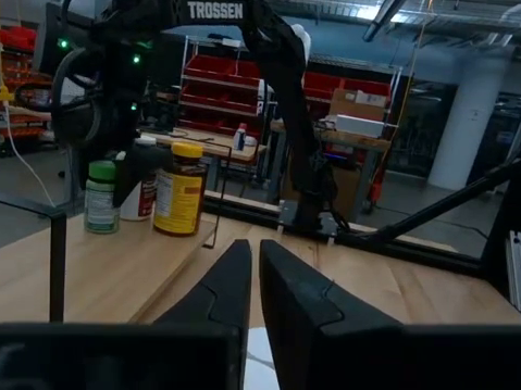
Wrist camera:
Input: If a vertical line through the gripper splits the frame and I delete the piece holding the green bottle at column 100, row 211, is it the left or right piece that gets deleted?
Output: left
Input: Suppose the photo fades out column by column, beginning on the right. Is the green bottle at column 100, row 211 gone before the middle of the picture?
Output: no
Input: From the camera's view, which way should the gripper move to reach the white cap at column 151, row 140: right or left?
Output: left
